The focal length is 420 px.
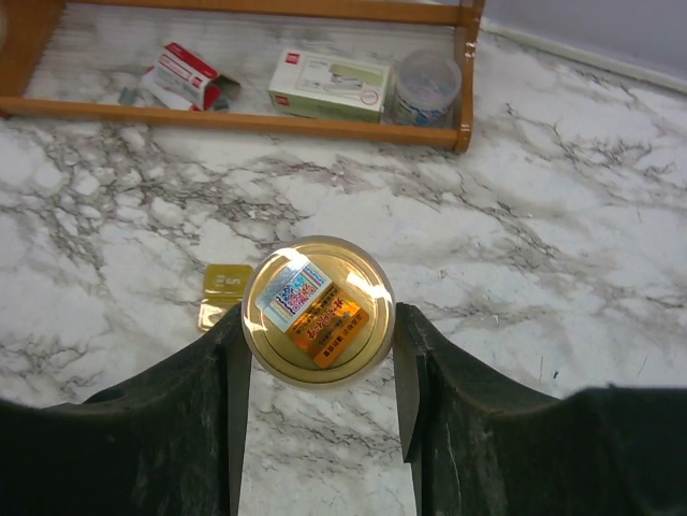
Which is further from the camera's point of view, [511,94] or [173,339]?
[511,94]

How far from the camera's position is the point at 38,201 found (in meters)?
0.410

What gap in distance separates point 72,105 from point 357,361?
44.5 cm

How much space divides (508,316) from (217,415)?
31.8cm

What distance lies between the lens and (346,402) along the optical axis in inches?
13.23

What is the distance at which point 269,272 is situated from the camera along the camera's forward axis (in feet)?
0.385

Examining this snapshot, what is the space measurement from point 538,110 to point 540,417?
468mm

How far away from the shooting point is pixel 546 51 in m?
0.470

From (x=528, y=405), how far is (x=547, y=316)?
329mm

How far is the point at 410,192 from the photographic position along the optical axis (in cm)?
40.5

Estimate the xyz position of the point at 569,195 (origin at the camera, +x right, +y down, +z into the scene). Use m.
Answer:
(0.214, -0.062, 0.401)

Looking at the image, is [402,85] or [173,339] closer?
[173,339]

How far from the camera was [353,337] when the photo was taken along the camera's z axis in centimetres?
11.4

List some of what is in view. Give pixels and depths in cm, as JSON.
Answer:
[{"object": "round grey tin", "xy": [426, 89], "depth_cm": 38.9}, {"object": "red-and-white packet", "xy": [186, 73], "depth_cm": 40.8}, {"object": "round amber-tinted jar", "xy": [318, 312], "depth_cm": 11.3}]

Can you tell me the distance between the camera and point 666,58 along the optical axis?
45.3 centimetres

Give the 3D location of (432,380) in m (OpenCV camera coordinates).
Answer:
(0.017, 0.024, 0.085)

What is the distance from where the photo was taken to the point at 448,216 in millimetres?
395

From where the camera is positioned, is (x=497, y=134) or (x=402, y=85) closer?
(x=402, y=85)
